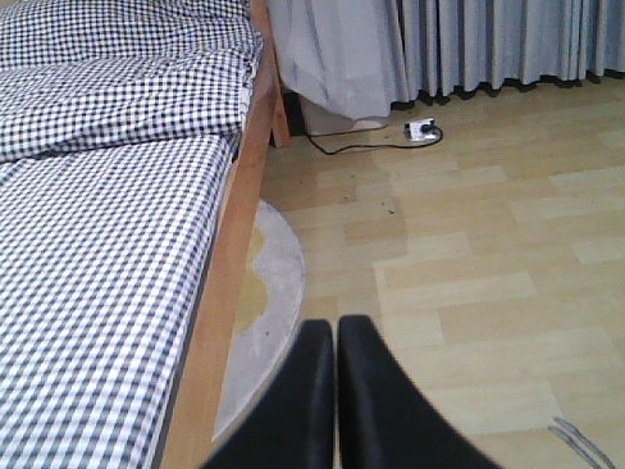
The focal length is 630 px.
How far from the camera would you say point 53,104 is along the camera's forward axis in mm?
1487

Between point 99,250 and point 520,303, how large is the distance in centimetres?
96.8

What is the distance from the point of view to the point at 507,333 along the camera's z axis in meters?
1.437

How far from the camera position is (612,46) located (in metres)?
2.480

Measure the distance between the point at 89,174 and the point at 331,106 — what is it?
4.083 ft

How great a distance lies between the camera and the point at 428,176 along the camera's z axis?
6.912ft

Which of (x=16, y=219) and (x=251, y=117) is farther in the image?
(x=251, y=117)

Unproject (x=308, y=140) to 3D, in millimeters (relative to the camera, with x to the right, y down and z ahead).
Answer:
(-18, -374, 2509)

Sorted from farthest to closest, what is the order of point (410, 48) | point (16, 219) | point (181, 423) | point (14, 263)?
point (410, 48)
point (16, 219)
point (14, 263)
point (181, 423)

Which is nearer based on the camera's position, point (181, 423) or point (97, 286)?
point (181, 423)

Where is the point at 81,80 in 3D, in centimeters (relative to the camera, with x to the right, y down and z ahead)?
(-57.7, -38.7, 160.0)

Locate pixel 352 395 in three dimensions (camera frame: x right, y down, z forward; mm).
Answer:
(6, 23, 93)

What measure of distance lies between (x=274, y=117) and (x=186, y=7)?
19.73 inches

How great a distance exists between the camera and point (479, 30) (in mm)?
2463

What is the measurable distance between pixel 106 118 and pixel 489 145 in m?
1.357

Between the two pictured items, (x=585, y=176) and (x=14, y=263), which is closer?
(x=14, y=263)

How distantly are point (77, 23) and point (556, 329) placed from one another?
1648mm

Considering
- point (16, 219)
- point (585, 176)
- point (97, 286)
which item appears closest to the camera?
point (97, 286)

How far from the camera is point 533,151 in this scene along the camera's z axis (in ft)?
7.008

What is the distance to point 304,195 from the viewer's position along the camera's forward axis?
2132 millimetres

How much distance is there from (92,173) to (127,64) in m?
0.494

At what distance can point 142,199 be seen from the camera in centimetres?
118.9

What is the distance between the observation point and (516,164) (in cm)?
208.3
